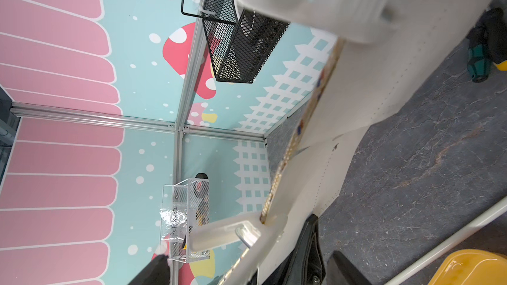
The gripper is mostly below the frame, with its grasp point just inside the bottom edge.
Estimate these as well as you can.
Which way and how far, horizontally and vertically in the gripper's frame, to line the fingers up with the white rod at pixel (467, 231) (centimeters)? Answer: right: 36.5 and down: 16.2
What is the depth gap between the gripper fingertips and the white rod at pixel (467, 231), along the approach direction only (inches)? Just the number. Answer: 7.1
